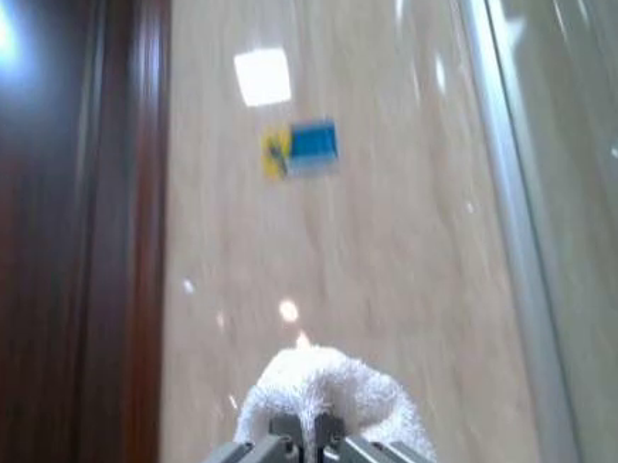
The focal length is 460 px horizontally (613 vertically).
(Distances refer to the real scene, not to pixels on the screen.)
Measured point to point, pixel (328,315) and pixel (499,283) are 240mm apart.
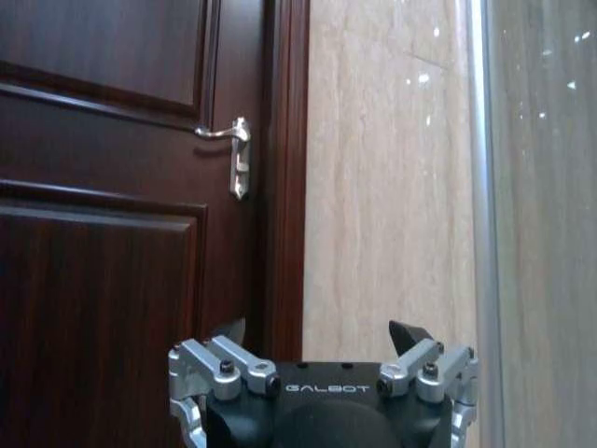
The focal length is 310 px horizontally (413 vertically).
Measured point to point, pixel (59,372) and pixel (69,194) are 238mm apart.
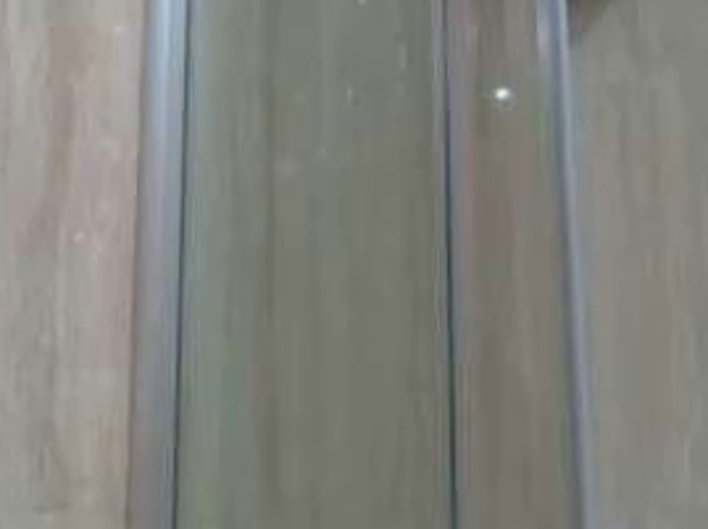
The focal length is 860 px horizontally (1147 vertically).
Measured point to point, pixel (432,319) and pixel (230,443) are 238mm apart.
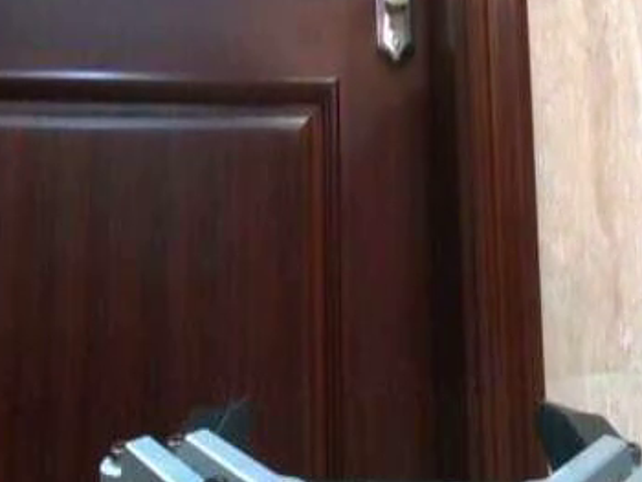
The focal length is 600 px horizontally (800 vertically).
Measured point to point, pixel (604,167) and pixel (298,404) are 367mm apart.
